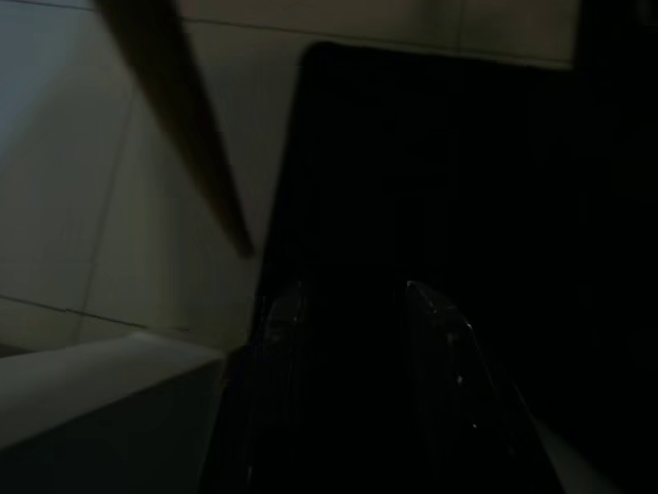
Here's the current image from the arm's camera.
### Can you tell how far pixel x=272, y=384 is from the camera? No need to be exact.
Approximately 7cm.

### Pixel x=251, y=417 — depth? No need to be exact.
The camera is 7cm from pixel x=251, y=417.

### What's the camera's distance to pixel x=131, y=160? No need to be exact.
It's roughly 76cm from the lens.

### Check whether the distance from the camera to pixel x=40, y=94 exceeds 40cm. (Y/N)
Y

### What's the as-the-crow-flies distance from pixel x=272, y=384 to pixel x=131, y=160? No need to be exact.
About 80cm apart.

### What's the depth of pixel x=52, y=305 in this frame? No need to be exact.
I'd estimate 71cm.

